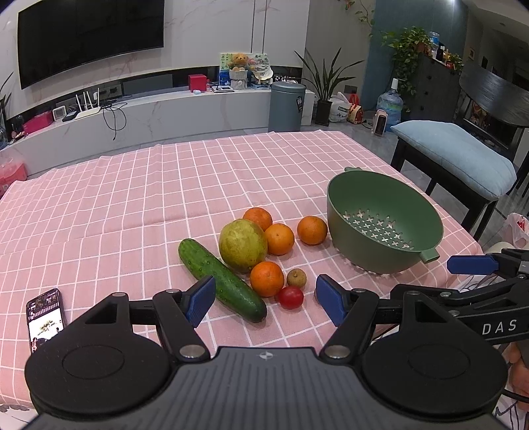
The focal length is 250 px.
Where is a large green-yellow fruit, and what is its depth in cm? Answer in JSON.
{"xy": [243, 245], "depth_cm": 29.5}
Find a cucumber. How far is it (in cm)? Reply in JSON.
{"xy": [221, 279], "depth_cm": 27.4}
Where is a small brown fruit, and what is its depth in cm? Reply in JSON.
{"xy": [296, 277], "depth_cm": 30.0}
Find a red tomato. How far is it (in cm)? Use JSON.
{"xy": [291, 296], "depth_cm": 27.8}
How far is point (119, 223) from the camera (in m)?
0.38
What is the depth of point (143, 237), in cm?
36.1
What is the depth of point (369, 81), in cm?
217.0
